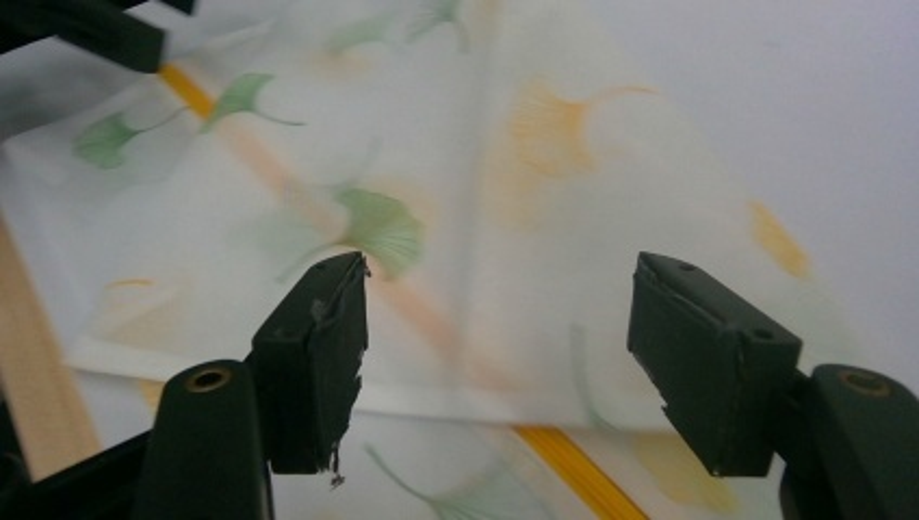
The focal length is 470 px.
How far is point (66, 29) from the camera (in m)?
0.195
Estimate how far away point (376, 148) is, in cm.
23.8
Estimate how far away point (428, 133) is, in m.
0.241
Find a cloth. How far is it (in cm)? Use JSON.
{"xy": [441, 135], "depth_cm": 23.9}
